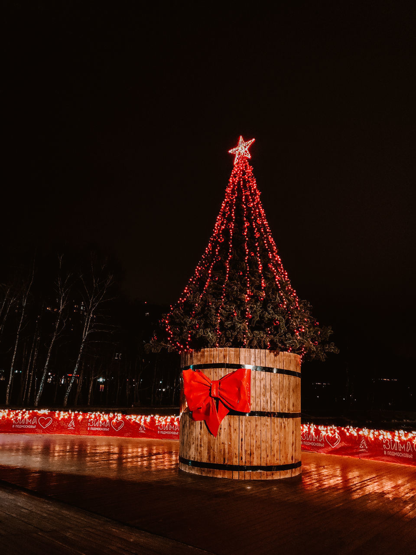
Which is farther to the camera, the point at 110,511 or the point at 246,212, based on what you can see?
the point at 246,212

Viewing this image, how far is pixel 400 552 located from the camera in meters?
4.21

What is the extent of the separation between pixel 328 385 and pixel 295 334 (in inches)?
1485

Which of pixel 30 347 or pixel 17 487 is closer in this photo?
pixel 17 487

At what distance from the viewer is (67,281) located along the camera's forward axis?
22.6 meters

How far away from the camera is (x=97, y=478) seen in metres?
7.30

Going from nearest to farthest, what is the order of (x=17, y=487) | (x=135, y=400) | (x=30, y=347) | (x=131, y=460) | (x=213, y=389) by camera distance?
(x=17, y=487)
(x=213, y=389)
(x=131, y=460)
(x=30, y=347)
(x=135, y=400)

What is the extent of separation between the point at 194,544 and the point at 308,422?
20010mm

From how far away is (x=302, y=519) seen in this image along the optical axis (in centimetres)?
520

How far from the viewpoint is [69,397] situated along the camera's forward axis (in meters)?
38.2

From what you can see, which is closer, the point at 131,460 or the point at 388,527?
the point at 388,527

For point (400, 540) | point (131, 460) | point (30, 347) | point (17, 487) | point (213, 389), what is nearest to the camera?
point (400, 540)

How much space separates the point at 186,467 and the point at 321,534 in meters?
3.86

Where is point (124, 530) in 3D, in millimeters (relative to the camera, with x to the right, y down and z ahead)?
(-911, 2747, 4621)

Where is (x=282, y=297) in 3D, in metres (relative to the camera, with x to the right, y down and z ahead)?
(1.44, 0.39, 8.19)

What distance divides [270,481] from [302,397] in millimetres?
39568

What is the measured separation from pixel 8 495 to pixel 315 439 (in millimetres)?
8165

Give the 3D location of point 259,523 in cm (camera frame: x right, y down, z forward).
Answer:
(60, 289, 501)

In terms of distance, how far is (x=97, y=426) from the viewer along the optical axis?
14742 mm

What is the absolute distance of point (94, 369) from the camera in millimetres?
32156

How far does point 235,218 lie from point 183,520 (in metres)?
5.85

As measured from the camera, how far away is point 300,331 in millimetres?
8219

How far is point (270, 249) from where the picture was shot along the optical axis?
8945mm
